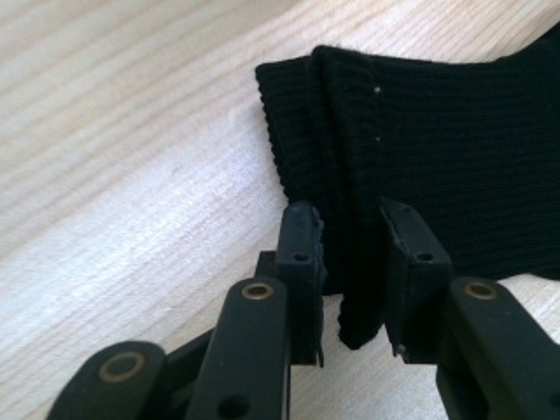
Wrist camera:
From the viewpoint of this photo, the spot at pixel (469, 69) is 12.8 centimeters away.
The distance between the lens and the sock at (504, 158) is 12.1 centimeters.
The spot at pixel (384, 366) has a depth from the camera of 12.3 centimeters.
